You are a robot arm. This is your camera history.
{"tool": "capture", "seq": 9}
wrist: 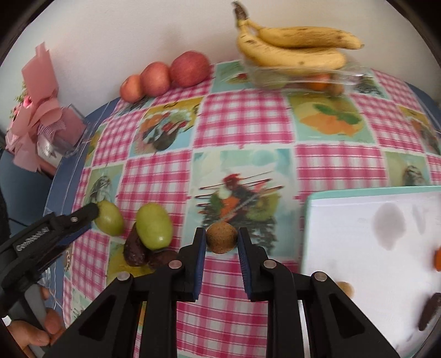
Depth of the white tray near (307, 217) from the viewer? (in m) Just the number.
0.118
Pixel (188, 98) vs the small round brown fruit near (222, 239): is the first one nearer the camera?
No
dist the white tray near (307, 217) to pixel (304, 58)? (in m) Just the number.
0.195
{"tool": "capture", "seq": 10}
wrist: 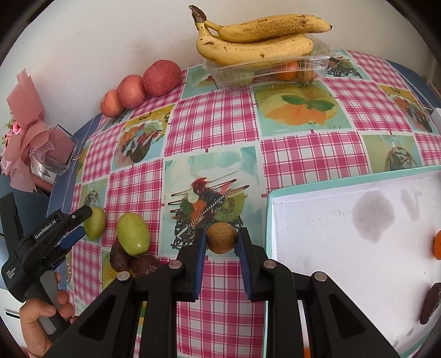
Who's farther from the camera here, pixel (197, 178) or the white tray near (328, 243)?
pixel (197, 178)
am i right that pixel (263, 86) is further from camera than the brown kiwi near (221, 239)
Yes
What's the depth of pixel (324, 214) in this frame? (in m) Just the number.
0.131
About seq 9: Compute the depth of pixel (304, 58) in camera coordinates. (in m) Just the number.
0.145
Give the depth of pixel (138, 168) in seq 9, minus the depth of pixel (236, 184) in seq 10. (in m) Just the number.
0.055
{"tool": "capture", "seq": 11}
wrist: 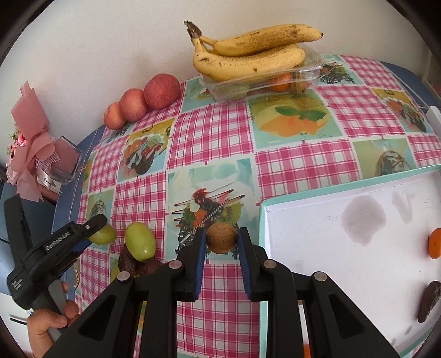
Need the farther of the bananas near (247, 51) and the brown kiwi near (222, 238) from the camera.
bananas
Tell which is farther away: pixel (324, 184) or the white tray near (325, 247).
pixel (324, 184)
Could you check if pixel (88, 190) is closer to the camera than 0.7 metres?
Yes
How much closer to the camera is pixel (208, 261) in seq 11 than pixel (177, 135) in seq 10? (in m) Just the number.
0.044
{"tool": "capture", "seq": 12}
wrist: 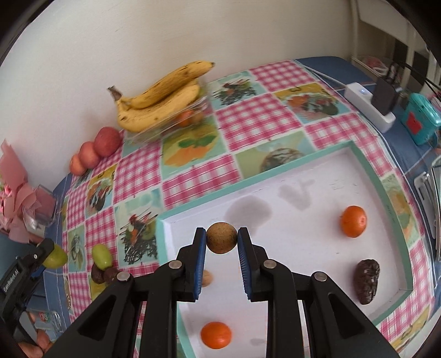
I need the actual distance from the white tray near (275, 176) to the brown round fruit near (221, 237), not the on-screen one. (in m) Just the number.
0.116
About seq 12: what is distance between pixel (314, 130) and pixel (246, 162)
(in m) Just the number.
0.119
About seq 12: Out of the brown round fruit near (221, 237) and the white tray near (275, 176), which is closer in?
brown round fruit
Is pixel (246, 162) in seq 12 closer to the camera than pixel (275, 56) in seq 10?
No
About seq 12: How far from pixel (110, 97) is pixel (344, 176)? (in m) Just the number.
0.516
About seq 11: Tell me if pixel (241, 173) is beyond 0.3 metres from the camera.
No
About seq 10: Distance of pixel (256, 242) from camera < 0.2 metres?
Yes
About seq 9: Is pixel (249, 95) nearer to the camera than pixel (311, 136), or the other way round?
pixel (311, 136)
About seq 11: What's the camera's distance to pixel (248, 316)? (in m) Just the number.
0.133
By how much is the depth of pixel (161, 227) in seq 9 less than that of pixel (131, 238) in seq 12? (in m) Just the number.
0.094
